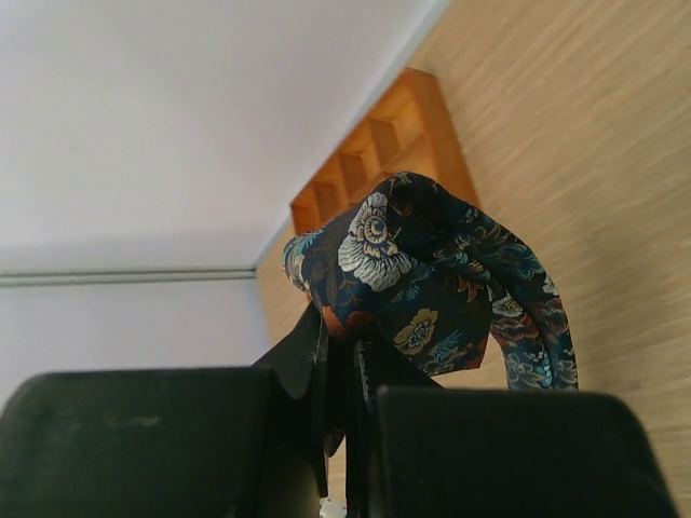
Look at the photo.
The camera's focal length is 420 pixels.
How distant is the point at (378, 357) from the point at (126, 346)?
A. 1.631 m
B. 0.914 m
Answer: B.
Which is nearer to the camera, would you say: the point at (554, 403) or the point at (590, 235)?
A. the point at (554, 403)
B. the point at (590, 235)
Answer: A.
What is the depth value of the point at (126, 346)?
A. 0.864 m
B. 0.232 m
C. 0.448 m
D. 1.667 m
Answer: A.
